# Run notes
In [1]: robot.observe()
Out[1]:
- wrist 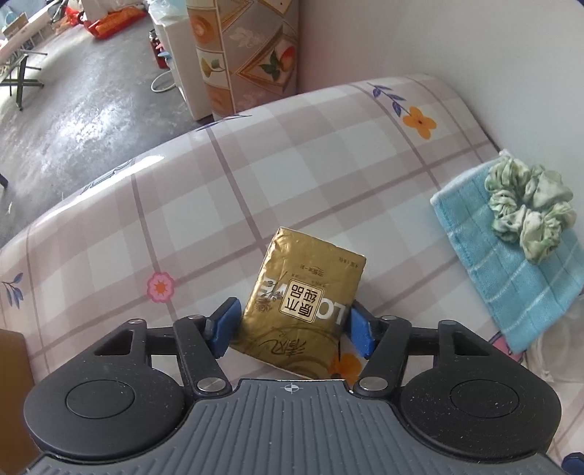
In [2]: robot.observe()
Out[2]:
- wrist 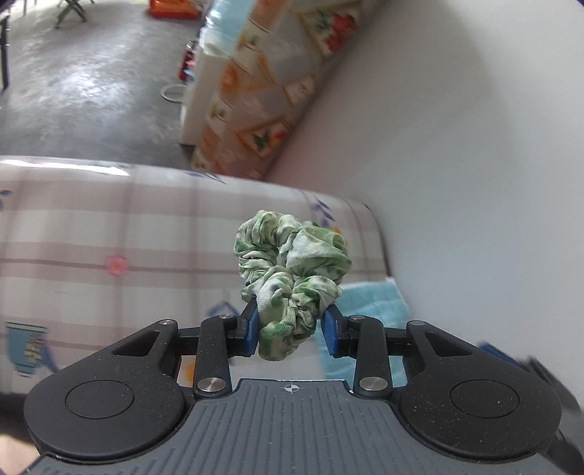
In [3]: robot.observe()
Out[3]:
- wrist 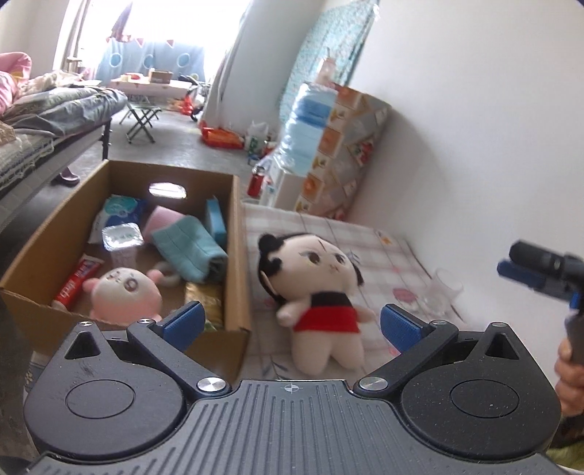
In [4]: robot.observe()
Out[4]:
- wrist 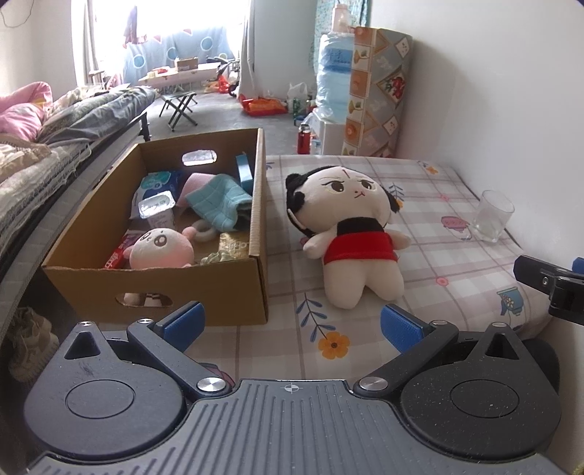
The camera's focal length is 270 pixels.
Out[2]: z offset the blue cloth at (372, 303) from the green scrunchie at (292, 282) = 15.6 centimetres
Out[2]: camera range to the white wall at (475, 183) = 26.0 centimetres
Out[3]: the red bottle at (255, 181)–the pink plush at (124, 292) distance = 138.4 centimetres
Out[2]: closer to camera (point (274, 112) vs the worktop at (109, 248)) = the worktop at (109, 248)
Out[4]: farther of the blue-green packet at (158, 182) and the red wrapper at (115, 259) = the blue-green packet
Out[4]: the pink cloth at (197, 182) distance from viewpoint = 48.6 centimetres
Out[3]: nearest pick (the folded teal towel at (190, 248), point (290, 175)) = the folded teal towel at (190, 248)
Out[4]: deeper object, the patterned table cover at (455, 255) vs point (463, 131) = point (463, 131)
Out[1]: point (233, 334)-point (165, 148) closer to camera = point (233, 334)
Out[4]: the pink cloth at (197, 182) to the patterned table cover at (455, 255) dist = 47.8 centimetres
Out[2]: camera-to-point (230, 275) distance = 26.0 centimetres
